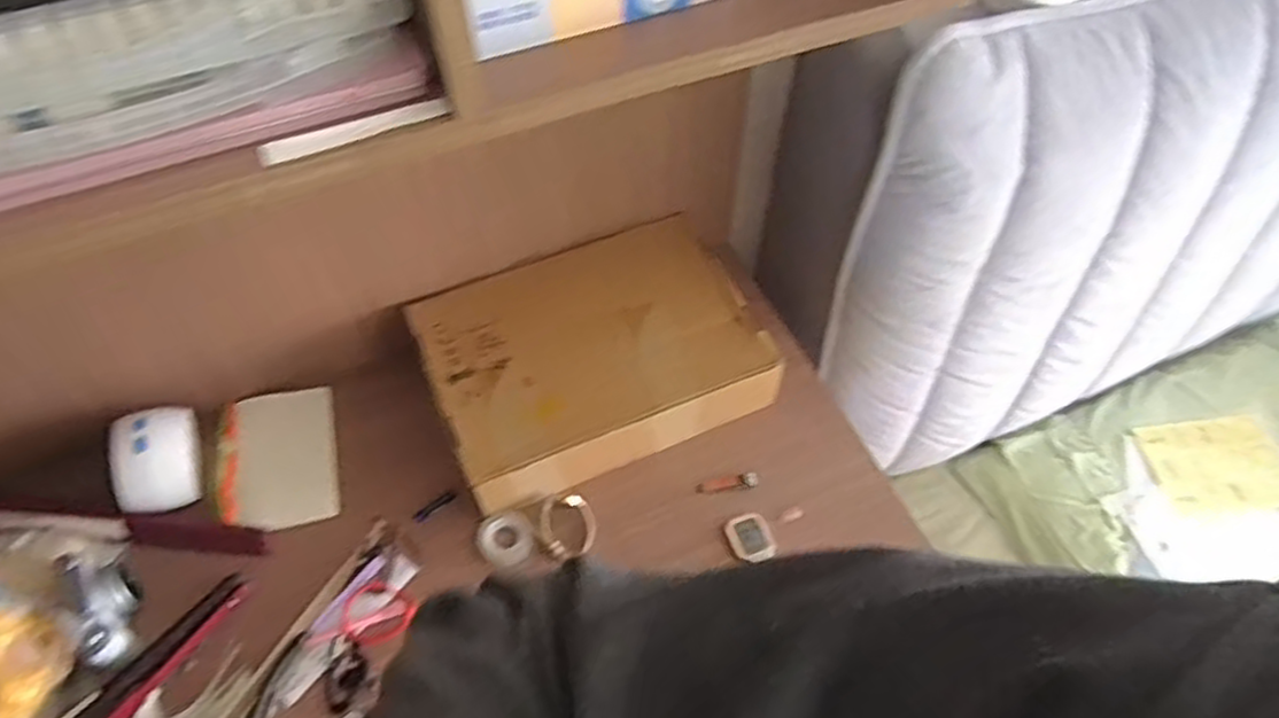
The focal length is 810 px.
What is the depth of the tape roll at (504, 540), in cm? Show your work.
Edges: (474, 541), (535, 541)
Physical span ~ 5.7 cm
Span in the image = 535 - 474 = 61 px
Depth = focal length * physical span / span in the image = 810 * 5.7 / 61 = 75.7 cm
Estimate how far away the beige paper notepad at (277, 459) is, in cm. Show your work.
Edges: (278, 392), (278, 530)
Physical span ~ 13.8 cm
Span in the image = 530 - 392 = 138 px
Depth = focal length * physical span / span in the image = 810 * 13.8 / 138 = 81.0 cm
